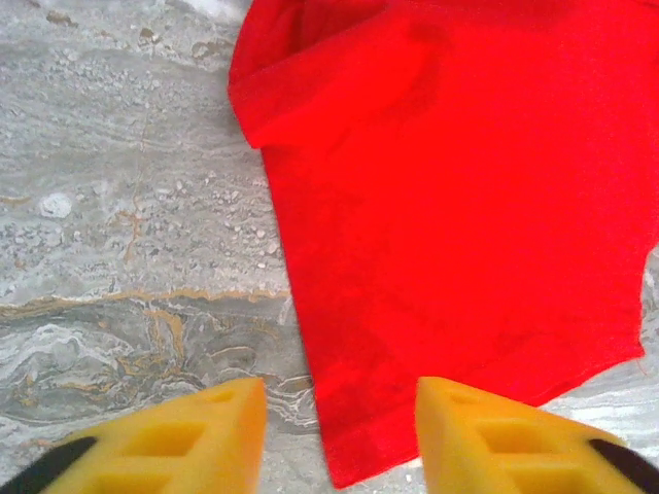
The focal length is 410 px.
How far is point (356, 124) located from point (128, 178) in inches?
3.85

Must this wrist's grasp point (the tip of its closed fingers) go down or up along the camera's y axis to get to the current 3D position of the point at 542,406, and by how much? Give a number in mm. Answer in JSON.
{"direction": "down", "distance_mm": 36}

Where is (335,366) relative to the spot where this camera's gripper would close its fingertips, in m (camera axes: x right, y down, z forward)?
(-0.001, 0.011, 0.064)

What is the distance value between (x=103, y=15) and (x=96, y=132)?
5.5cm

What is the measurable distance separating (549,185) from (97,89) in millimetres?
210

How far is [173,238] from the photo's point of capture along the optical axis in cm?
15.7

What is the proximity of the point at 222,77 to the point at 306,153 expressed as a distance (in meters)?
0.052

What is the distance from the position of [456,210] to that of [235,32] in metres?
0.131

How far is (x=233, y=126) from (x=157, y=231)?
0.056 meters

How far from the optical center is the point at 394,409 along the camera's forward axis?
0.157 metres

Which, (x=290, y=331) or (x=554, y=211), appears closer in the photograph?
(x=290, y=331)

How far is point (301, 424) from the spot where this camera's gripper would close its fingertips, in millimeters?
70

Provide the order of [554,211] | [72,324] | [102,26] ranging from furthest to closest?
[554,211] → [102,26] → [72,324]

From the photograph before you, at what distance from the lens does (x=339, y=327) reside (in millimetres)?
160

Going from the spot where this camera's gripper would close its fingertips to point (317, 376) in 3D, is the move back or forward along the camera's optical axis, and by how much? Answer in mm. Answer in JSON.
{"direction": "forward", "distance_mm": 63}

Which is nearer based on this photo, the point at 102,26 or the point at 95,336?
the point at 95,336

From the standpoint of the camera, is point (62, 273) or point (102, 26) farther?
point (102, 26)

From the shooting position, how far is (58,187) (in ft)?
0.496

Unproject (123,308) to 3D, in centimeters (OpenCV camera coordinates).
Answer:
(-7.8, 2.2, 14.7)

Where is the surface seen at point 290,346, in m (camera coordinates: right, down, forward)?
(-0.017, 0.039, 0.159)

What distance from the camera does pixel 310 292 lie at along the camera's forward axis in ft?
0.532

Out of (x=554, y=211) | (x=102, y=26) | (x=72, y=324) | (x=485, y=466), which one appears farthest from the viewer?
(x=554, y=211)

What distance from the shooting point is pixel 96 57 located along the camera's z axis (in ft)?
0.547

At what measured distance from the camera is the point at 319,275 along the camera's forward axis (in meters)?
0.164

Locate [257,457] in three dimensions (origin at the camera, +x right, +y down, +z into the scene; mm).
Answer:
(-17, 46, 88)

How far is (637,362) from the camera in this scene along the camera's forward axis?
0.198 meters

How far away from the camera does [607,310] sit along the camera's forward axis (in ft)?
0.645
